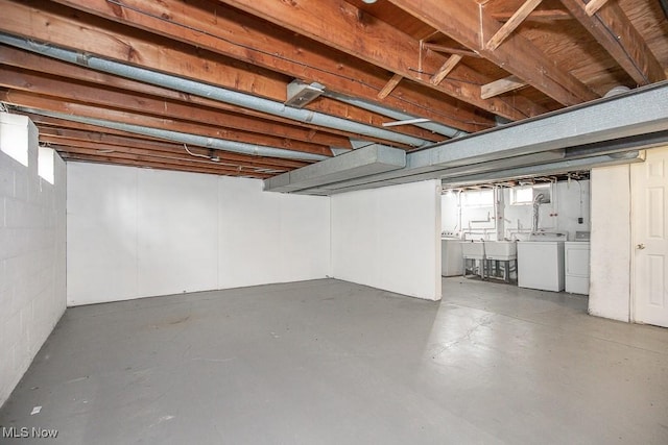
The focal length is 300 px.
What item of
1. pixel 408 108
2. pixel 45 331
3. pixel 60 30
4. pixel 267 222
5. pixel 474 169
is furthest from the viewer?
pixel 267 222

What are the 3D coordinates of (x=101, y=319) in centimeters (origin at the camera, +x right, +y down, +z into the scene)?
(-287, 120, 373)

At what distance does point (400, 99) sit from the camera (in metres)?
2.29

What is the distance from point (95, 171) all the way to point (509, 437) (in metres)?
5.69

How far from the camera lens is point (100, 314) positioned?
3961 mm

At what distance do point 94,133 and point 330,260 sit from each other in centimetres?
470

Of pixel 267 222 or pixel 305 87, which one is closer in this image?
pixel 305 87

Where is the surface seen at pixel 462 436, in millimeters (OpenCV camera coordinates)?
(705, 1171, 1652)

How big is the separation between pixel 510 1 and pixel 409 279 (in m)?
4.01

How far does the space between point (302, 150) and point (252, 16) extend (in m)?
2.09

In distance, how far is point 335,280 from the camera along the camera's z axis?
6359 millimetres

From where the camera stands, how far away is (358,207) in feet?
19.8

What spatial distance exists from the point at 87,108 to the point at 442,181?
4646 millimetres

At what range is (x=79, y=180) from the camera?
4.42 meters

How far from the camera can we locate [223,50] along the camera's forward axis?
1.55m

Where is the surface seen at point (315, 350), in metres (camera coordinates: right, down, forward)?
(-0.17, 1.18, 2.79)

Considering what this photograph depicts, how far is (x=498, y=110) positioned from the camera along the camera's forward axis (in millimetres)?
2406

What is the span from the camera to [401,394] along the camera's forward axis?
205 cm

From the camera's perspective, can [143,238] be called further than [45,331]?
Yes

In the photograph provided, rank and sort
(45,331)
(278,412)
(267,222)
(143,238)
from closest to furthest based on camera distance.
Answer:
(278,412)
(45,331)
(143,238)
(267,222)

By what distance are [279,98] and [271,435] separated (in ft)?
7.01

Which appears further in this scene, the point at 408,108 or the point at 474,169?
the point at 474,169

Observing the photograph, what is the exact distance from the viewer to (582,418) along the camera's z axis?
1784mm
